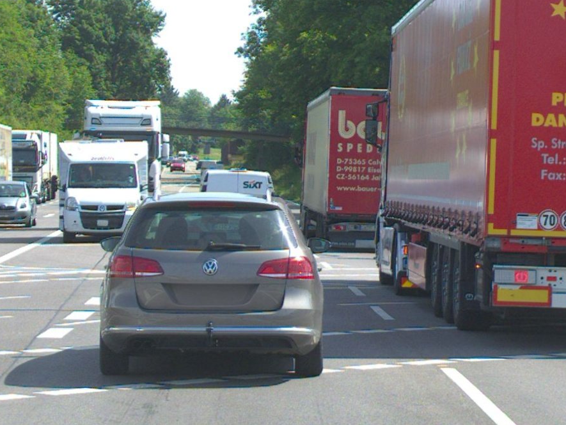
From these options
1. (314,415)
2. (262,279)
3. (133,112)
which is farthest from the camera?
(133,112)

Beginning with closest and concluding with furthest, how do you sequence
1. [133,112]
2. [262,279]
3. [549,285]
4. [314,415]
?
[314,415]
[262,279]
[549,285]
[133,112]

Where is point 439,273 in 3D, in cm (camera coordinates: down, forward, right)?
(78, 2808, 200)

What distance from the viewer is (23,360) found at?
1894 cm

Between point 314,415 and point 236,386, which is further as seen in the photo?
point 236,386

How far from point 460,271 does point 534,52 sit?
248 inches

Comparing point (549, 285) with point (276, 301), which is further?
point (549, 285)

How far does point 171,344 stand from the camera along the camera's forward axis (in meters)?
16.2

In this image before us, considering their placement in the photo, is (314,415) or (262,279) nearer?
(314,415)

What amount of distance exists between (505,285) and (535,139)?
154 cm

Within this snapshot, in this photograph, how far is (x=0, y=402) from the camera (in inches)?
599

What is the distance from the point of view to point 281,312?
1614 cm

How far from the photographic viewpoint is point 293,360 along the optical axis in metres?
16.7

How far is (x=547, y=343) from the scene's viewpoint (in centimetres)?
2177

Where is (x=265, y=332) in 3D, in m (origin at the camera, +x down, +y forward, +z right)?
(0.87, 16.02, -0.12)

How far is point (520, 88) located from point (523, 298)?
196 cm

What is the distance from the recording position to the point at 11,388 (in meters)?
16.2

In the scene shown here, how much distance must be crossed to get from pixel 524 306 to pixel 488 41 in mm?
3443

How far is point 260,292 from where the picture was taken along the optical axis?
16.0 metres

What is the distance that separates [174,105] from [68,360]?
4962 cm

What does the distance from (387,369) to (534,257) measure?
3125 millimetres

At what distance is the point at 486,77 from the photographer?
74.5ft

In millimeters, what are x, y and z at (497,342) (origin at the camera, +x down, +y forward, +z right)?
(1274, 21626, 2120)
